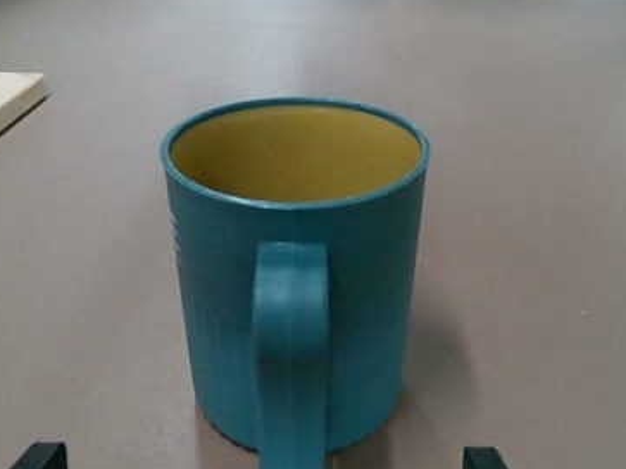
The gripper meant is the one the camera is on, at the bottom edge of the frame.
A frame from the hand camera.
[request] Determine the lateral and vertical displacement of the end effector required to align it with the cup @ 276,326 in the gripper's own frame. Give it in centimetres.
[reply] right: 0.2 centimeters, up: 3.4 centimeters
